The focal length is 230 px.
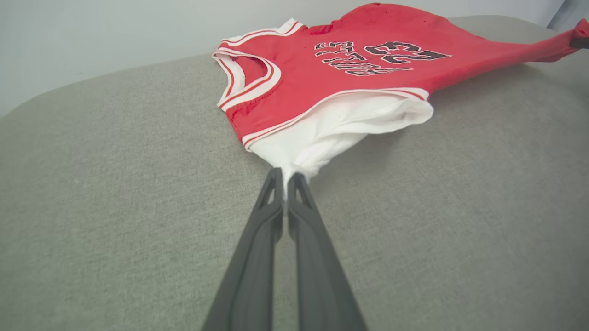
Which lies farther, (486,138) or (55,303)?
(486,138)

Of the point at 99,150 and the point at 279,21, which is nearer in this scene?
the point at 99,150

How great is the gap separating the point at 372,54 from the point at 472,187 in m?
0.228

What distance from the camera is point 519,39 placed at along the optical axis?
37.3 centimetres

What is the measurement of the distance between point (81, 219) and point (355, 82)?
298 millimetres

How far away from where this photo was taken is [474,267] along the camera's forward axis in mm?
155

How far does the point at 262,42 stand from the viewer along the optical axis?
380 millimetres

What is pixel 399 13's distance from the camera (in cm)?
41.5

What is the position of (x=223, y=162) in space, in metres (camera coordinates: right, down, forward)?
(-0.066, 0.006, 0.210)

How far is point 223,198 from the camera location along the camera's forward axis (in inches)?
7.33

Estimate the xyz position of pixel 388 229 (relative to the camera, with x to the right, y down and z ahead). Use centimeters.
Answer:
(7.2, 5.6, 17.1)

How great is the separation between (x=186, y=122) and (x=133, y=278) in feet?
0.519

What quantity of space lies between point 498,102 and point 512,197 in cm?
13.0

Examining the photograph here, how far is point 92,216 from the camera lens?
18.1cm

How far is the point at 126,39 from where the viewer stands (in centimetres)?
50.4

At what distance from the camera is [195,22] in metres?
0.518

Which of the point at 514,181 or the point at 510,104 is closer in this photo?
the point at 514,181

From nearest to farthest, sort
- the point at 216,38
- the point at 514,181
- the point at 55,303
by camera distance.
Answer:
the point at 55,303
the point at 514,181
the point at 216,38

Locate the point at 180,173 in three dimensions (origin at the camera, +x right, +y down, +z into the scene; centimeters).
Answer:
(-10.4, 1.6, 20.4)

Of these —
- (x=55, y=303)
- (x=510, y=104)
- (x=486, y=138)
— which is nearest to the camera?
(x=55, y=303)

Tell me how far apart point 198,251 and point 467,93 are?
1.082 feet

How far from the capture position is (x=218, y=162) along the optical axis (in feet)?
0.689

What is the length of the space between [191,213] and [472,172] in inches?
9.68
